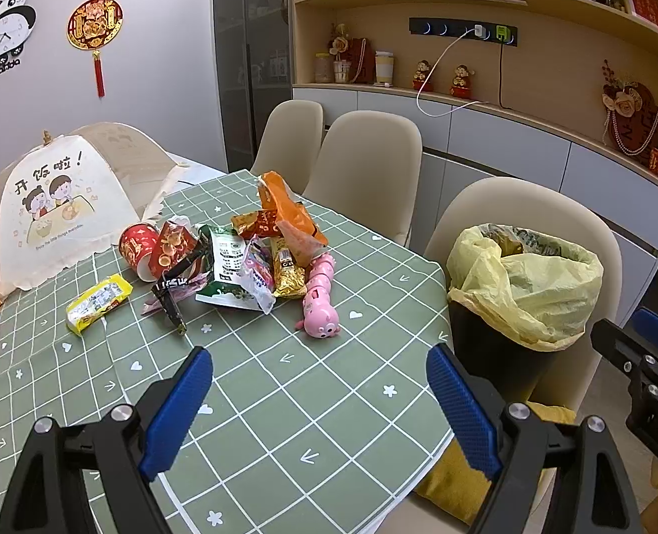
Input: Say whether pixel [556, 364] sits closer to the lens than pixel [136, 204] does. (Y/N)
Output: Y
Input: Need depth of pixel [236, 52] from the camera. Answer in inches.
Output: 58.8
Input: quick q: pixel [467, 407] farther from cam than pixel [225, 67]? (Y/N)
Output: N
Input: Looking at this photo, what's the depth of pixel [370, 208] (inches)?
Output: 42.1
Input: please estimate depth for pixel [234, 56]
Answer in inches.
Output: 60.0
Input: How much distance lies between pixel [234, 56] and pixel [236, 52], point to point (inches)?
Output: 1.5
